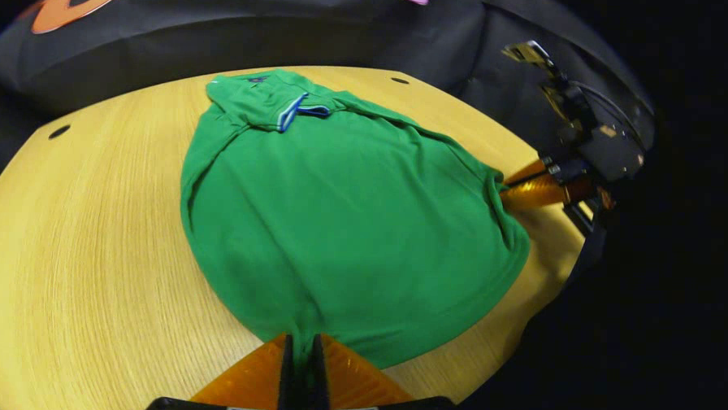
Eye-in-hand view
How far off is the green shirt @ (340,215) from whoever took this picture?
182 millimeters
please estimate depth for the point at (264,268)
138 millimeters
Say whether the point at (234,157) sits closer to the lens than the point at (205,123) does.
yes
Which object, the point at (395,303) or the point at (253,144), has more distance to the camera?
the point at (253,144)
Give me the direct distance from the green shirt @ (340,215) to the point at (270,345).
108 millimeters
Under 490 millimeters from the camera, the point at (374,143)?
yes
